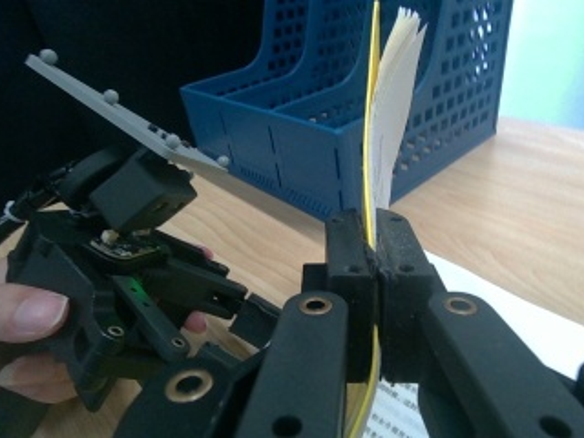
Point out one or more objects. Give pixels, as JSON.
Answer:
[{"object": "book", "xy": [395, 108]}]

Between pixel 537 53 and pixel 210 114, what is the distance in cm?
133.2

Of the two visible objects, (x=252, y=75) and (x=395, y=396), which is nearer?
(x=395, y=396)

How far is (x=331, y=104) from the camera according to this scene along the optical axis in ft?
1.265

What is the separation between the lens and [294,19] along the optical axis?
1.651 ft

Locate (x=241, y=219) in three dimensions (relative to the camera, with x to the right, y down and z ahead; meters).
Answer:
(-0.045, 0.001, 0.370)

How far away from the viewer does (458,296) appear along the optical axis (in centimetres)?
7.1

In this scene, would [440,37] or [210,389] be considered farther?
[440,37]

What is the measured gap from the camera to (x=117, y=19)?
3.148ft

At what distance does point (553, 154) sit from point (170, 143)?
15.18 inches

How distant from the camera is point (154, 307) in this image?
0.165 meters

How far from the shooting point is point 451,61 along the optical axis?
337mm

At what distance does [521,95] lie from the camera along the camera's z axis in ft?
4.492

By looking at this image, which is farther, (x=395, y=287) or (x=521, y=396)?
(x=395, y=287)

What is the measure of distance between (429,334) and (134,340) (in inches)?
4.93

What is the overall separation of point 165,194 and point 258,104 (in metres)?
0.276

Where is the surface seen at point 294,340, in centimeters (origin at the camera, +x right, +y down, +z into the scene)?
(0.1, 1.9, 6.3)

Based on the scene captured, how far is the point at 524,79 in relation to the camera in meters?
1.333
